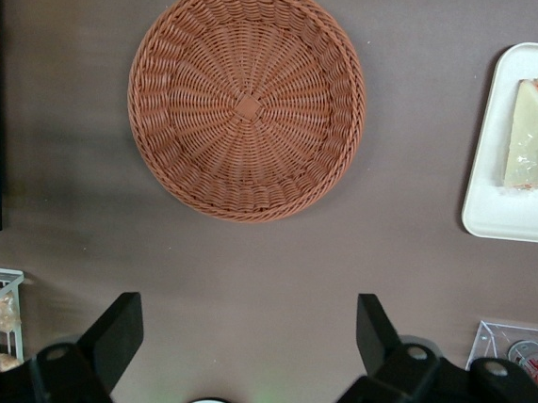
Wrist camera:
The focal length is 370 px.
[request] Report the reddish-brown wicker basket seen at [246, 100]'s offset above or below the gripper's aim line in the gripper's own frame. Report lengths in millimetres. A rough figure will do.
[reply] Roughly 105 millimeters up.
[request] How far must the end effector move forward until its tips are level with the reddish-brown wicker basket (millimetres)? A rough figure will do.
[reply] Approx. 345 millimeters.
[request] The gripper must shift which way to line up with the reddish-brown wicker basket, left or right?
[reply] Left, judging by the image.
